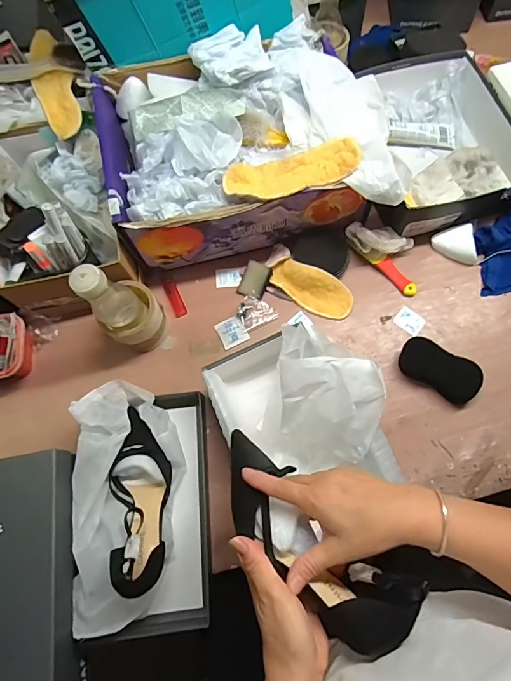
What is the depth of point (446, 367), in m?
0.642
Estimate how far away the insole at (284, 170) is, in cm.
61.0
